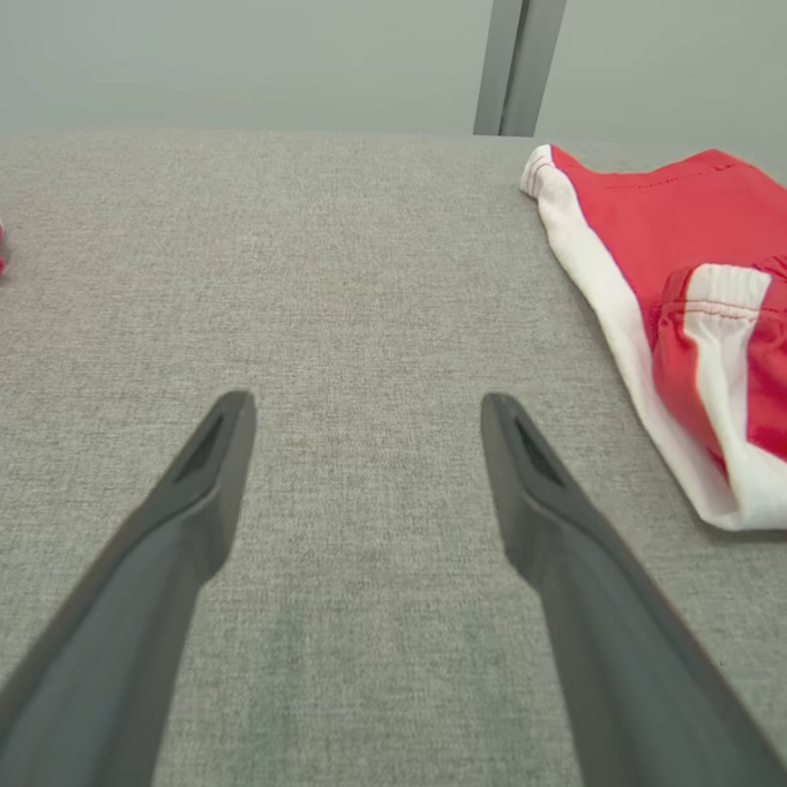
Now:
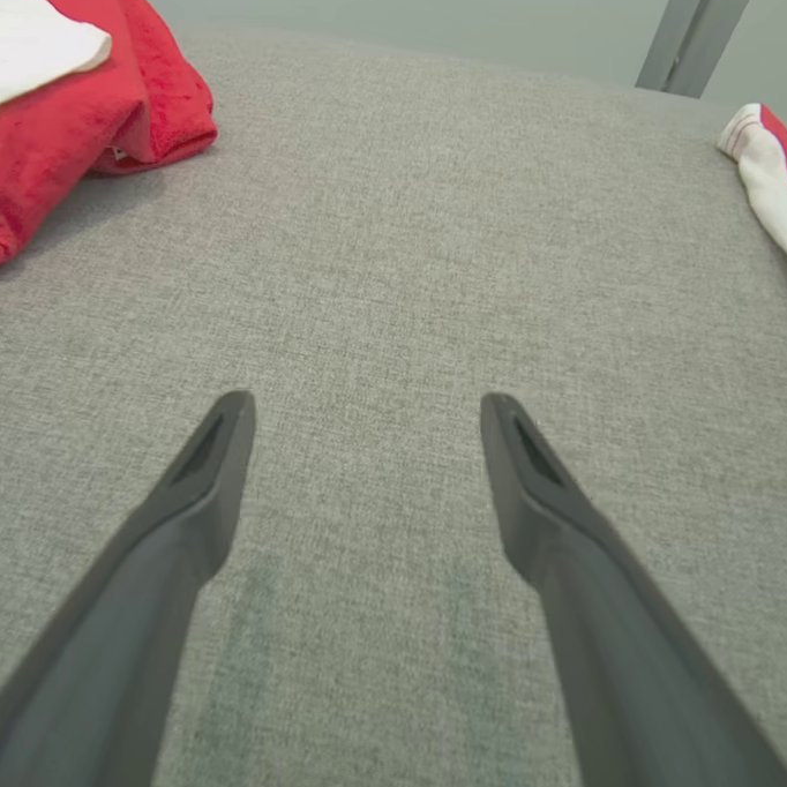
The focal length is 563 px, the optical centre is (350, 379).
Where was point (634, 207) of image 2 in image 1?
[436, 268]
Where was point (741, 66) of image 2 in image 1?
[564, 91]
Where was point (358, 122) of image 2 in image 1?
[162, 223]
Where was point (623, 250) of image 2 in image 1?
[425, 317]
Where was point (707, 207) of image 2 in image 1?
[508, 254]
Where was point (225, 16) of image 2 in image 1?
[65, 111]
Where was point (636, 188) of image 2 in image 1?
[439, 248]
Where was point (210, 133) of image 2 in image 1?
out of view
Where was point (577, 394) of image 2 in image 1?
[378, 486]
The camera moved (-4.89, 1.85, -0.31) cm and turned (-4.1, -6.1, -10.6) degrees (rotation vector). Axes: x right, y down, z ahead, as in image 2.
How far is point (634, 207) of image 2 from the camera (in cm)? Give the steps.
Match in image 1: (436, 268)
Lens distortion: small
Corrected for the turn = (436, 268) rotated by (4.1, 6.1, 10.6) degrees = (524, 247)
Disparity in x = 524 - 634 = -110 px
Pixels from centre = 524 - 350 = 174 px
Depth = (focal length · move right - pixels from centre · move ahead) / disparity = (563 · (-4.89) - 174 · (-0.31)) / (-110) = (-2753.07 - (-53.94)) / (-110) = -2699.13 / (-110) = 24.5 cm
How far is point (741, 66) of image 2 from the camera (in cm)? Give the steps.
Match in image 1: (564, 91)
Lens distortion: too large to triangulate
Estimated depth ≈ 59.0 cm
